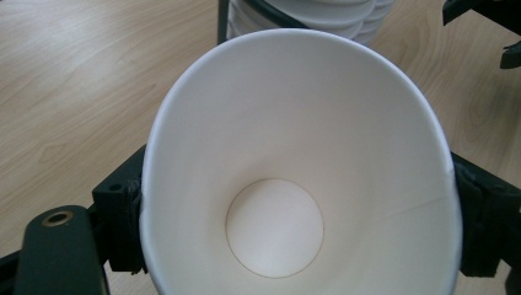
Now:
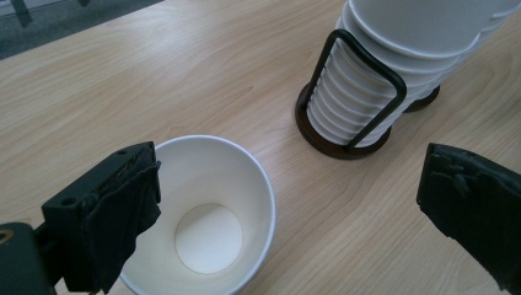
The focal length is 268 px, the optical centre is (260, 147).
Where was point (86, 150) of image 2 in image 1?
out of view
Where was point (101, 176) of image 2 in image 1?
on the gripper
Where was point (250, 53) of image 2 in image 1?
[149, 46]
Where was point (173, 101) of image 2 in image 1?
[48, 113]
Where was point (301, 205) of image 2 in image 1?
hidden
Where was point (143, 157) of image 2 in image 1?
on the gripper
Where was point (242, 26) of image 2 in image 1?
[137, 17]
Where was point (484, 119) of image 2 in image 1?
hidden
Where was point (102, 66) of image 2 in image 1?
out of view
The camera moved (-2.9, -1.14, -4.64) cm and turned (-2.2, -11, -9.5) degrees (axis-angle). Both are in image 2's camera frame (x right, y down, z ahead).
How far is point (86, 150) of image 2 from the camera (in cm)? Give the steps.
In image 1: out of view, so can't triangulate
Depth by eye: about 26.2 cm
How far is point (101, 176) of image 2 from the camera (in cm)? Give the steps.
In image 1: it moves with the camera, so can't triangulate
Depth by eye: about 6.8 cm
